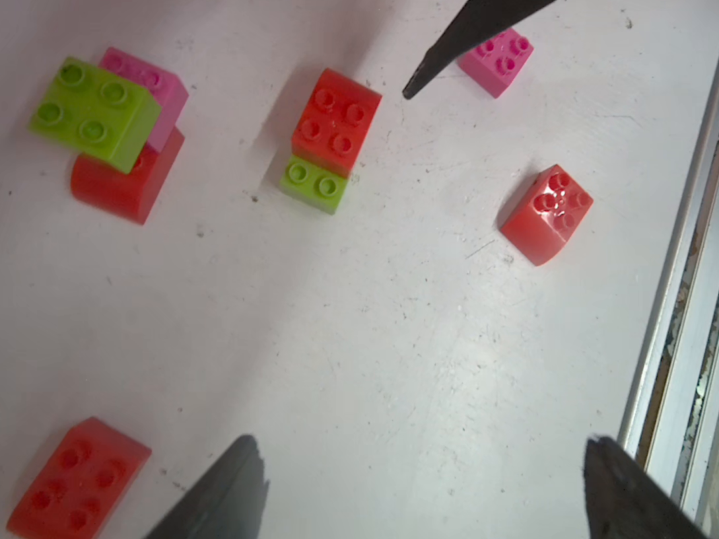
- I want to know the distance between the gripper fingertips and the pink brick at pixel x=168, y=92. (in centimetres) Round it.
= 18
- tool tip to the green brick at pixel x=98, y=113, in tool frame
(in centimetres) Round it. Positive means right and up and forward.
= -12, +4, +11
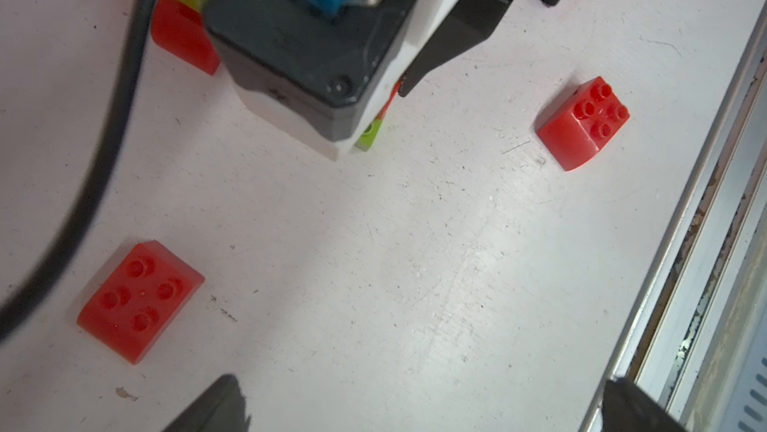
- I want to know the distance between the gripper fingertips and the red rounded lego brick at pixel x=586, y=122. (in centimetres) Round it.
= 20
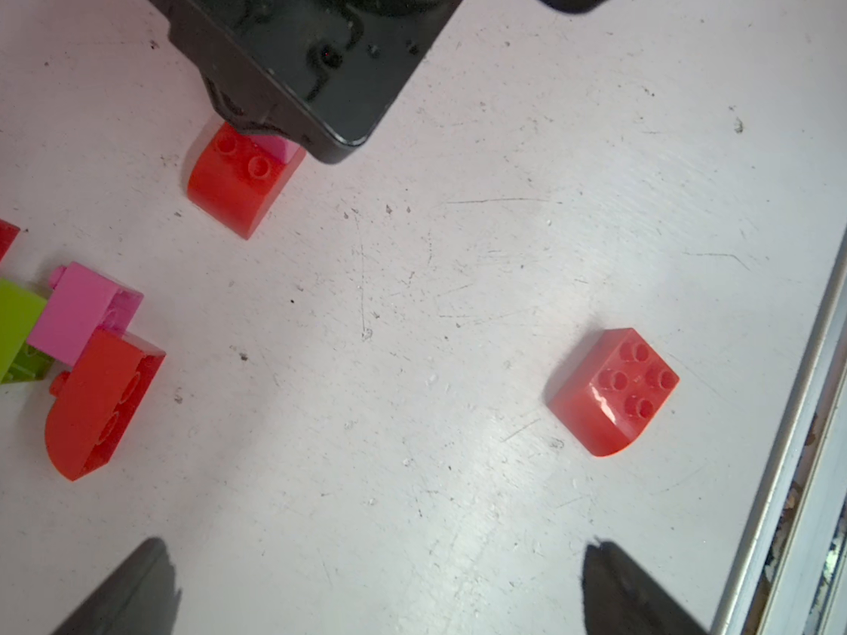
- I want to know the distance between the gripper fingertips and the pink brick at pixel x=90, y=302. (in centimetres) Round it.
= 14
